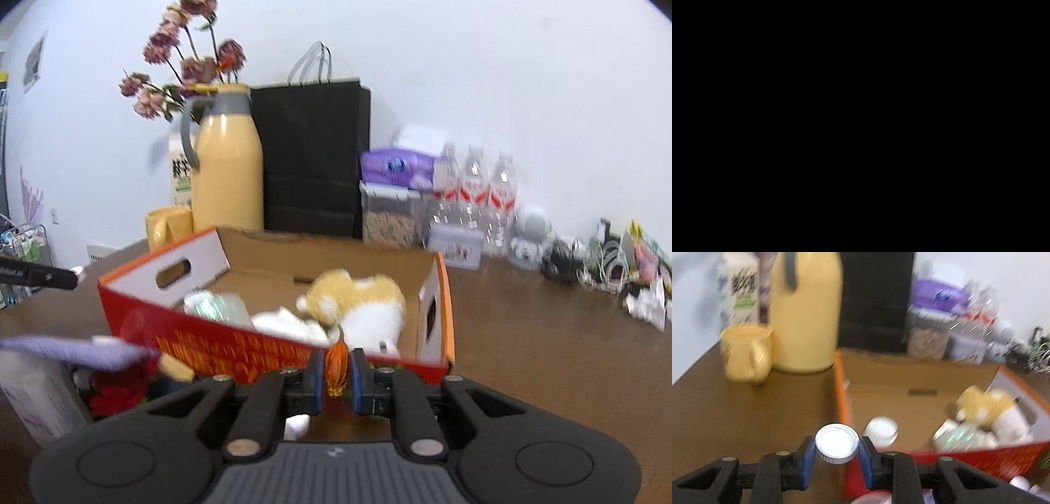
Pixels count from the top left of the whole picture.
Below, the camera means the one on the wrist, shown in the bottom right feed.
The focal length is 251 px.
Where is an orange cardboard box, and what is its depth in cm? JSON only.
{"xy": [841, 398], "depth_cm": 26.2}
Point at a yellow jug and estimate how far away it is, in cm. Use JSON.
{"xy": [806, 304], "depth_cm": 41.5}
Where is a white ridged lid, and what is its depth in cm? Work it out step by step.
Pixel: (882, 430)
Edges: (870, 420), (893, 442)
Apparent span = sqrt((893 - 870)^2 + (442 - 420)^2) = 32 px
Actual span: about 4.1 cm
Depth = focal length * actual span / apparent span = 251 * 4.1 / 32 = 32.2 cm
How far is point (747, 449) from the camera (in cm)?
28.0
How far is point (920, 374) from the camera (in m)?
0.42
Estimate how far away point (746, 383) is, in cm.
41.5
